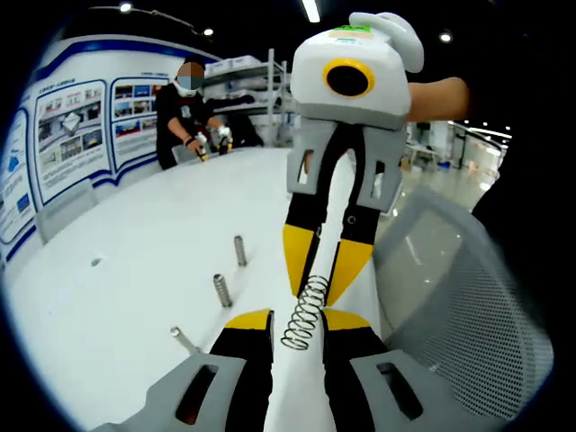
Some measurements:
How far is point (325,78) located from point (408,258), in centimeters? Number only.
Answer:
30
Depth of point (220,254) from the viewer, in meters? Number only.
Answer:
0.34
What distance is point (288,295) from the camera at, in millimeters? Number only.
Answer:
265
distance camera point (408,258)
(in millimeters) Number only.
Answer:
277
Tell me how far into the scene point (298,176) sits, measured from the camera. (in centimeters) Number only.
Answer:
13
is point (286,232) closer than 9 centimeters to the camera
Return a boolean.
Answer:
false
